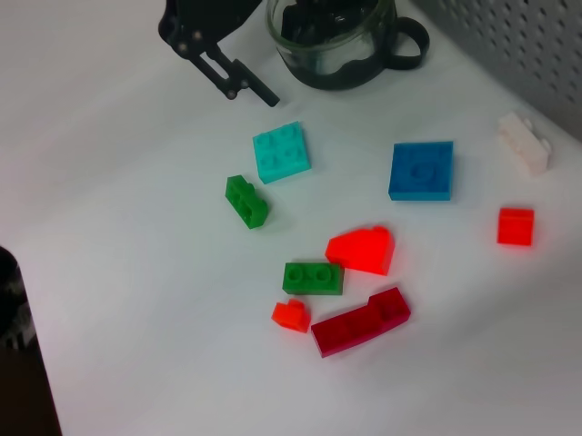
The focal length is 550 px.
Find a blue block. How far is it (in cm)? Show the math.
Location: (421, 177)
Endpoints: (392, 171), (452, 171)
Size in pixels = 452 - 392 = 60 px
Actual size ~ 3.2 cm
Distance from the camera = focal length * actual size / size in pixels = 550 * 3.2 / 60 = 29.3 cm
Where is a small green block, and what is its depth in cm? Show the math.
Location: (306, 279)
Endpoints: (284, 278), (342, 278)
Size in pixels = 342 - 284 = 58 px
Actual size ~ 3.2 cm
Distance from the camera = focal length * actual size / size in pixels = 550 * 3.2 / 58 = 30.3 cm
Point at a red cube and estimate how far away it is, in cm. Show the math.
Location: (516, 222)
Endpoints: (515, 244), (517, 209)
Size in pixels = sqrt((517 - 515)**2 + (244 - 209)**2) = 35 px
Actual size ~ 1.7 cm
Distance from the camera = focal length * actual size / size in pixels = 550 * 1.7 / 35 = 26.7 cm
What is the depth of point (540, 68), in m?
0.263
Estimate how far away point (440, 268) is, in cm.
28.5
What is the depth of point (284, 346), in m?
0.296
